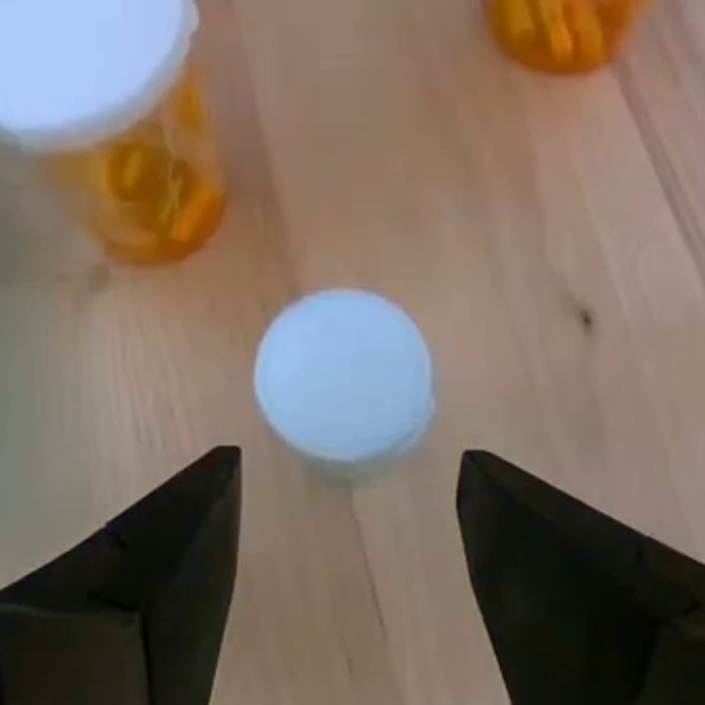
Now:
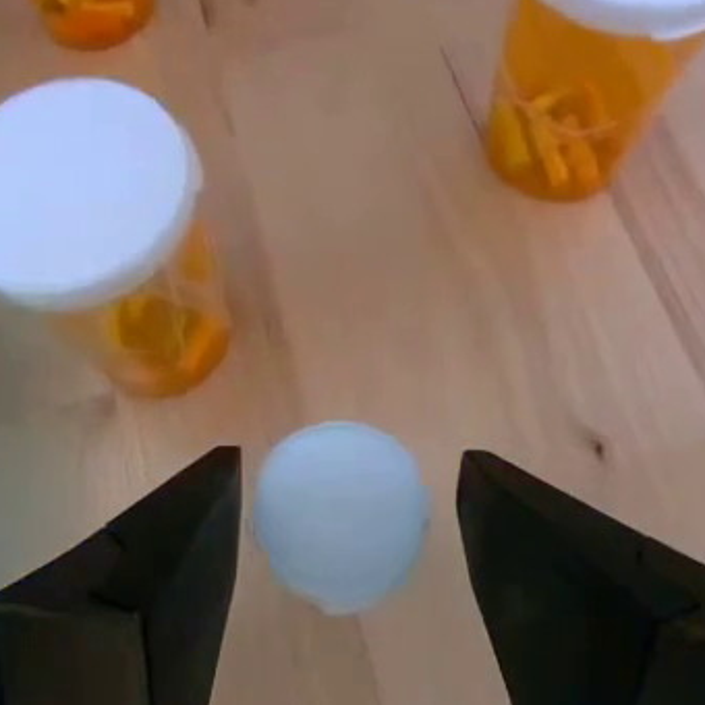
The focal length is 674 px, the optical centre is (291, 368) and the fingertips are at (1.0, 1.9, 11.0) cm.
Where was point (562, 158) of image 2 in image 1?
[567, 25]
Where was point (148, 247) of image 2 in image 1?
[141, 83]
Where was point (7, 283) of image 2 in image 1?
out of view
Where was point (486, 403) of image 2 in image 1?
[479, 275]
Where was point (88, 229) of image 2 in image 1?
[79, 64]
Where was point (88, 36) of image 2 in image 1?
out of view
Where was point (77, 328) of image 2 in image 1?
[66, 173]
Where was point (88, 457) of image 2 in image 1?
[81, 335]
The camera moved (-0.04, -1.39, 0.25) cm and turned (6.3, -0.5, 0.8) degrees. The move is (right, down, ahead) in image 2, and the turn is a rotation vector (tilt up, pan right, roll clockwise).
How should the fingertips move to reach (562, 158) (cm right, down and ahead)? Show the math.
In image 1: (567, 25)
Lens distortion: small
Without the rotation = (567, 25) rotated by (-6.3, 0.5, -0.8) degrees = (556, 109)
Shift in y = 109 − 158 = -49 px
Pixels from centre = 109 − 368 = -259 px
Depth = (focal length × move down − pixels from centre × move ahead) / shift = (674 × (-1.39) − (-259) × 0.25) / (-49) = (-936.86 − (-64.75)) / (-49) = -872.11 / (-49) = 17.8 cm
Right of the camera = (x − centre x) × depth / focal length = (562 − 291) × 17.8 / 674 = 7.2 cm
Down from the camera = (y − centre y) × depth / focal length = (158 − 368) × 17.8 / 674 = -5.5 cm
From the fingertips = (right, down, depth) − fingertips = (7.2, -5.5, 17.8) − (1.0, 1.9, 11.0) = (6.2, -7.4, 6.8) cm
Is that point where the fingertips would close? no
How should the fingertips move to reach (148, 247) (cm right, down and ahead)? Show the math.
In image 1: (141, 83)
Lens distortion: small
Without the rotation = (141, 83) rotated by (-6.3, 0.5, -0.8) degrees = (150, 169)
Shift in y = 169 − 247 = -78 px
Pixels from centre = 169 − 368 = -199 px
Depth = (focal length × move down − pixels from centre × move ahead) / shift = (674 × (-1.39) − (-199) × 0.25) / (-78) = (-936.86 − (-49.75)) / (-78) = -887.11 / (-78) = 11.4 cm
Right of the camera = (x − centre x) × depth / focal length = (148 − 291) × 11.4 / 674 = -2.4 cm
Down from the camera = (y − centre y) × depth / focal length = (247 − 368) × 11.4 / 674 = -2.0 cm
From the fingertips = (right, down, depth) − fingertips = (-2.4, -2.0, 11.4) − (1.0, 1.9, 11.0) = (-3.4, -3.9, 0.4) cm
Is that point where the fingertips would close? no
